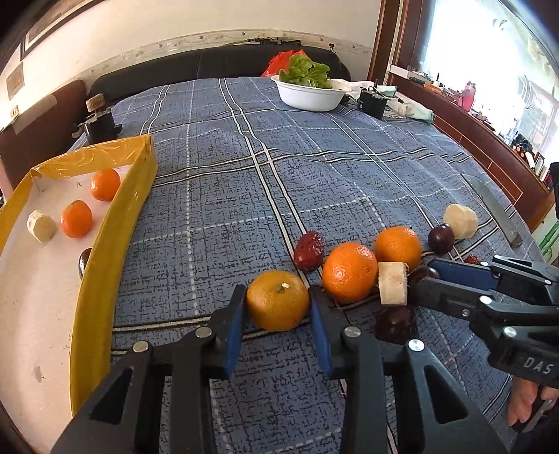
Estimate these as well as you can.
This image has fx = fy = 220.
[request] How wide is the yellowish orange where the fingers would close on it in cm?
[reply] 3.2
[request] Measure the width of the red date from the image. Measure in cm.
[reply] 2.0
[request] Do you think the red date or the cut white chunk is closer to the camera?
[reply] cut white chunk
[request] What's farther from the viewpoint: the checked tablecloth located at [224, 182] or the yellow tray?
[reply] checked tablecloth
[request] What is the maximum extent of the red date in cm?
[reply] 2.9
